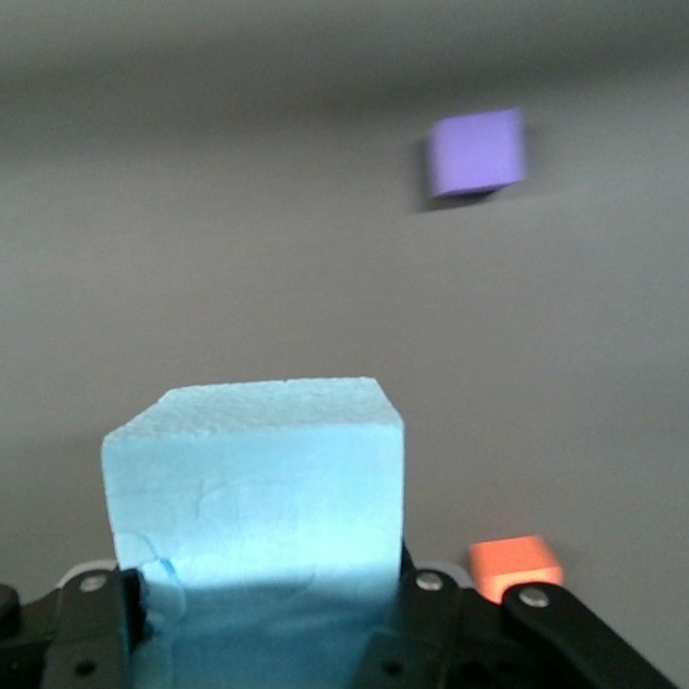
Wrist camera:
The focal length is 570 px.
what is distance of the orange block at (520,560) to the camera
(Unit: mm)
I'd say 540mm.
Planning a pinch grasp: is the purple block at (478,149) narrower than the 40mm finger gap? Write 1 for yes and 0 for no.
0
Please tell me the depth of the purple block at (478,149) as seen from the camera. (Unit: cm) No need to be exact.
47cm.
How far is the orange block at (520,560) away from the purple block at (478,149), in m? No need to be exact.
My estimate is 0.38m.
